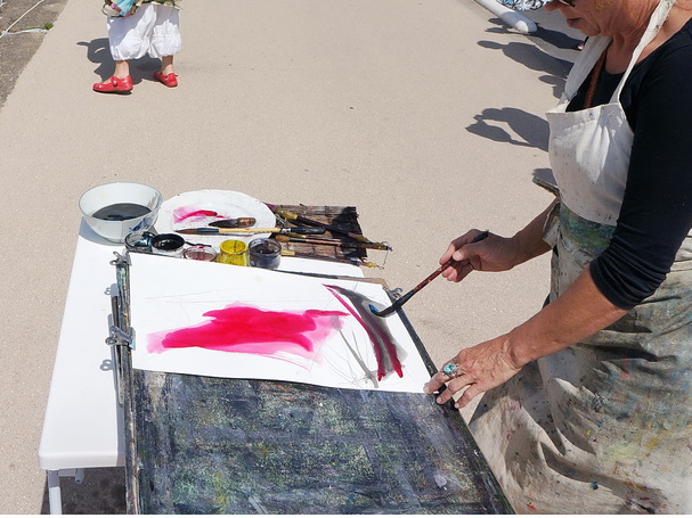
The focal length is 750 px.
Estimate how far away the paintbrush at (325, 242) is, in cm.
239.8
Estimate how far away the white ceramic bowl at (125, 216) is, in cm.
251.2
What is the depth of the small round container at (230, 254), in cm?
217.2
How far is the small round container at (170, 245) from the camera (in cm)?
222.3
